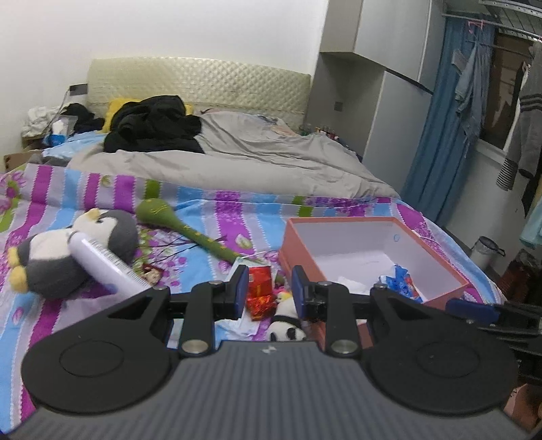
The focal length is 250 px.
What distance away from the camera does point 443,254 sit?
723 mm

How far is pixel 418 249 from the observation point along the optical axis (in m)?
0.569

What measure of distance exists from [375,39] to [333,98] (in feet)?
2.459

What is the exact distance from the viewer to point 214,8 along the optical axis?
1468 mm

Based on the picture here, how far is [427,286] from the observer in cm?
53.0

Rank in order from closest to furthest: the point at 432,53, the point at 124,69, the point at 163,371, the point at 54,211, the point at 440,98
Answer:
the point at 163,371 → the point at 54,211 → the point at 124,69 → the point at 432,53 → the point at 440,98

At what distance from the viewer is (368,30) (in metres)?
1.418

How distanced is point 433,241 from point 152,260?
88.7cm

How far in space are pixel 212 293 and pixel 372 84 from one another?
223.1cm

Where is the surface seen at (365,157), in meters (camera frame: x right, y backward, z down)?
(0.821, -2.047, -0.473)

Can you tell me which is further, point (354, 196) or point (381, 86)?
point (381, 86)

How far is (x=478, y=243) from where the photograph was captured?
1.614 m

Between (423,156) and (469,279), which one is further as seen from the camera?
(423,156)

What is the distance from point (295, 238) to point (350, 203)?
1.574 feet

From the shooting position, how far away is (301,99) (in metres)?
2.014

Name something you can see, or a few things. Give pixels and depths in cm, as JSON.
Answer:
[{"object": "red foil packet", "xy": [260, 288], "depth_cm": 46.3}, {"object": "orange box", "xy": [440, 288], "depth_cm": 48.7}, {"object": "small bin", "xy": [486, 250], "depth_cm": 151.7}, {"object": "green soft club", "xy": [183, 225], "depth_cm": 60.7}, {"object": "white tube", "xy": [105, 267], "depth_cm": 36.3}, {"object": "grey penguin plush", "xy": [68, 247], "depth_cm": 36.0}]

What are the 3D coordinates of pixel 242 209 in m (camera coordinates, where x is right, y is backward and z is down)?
(-0.081, -0.744, -0.009)

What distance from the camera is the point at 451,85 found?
174.3 cm
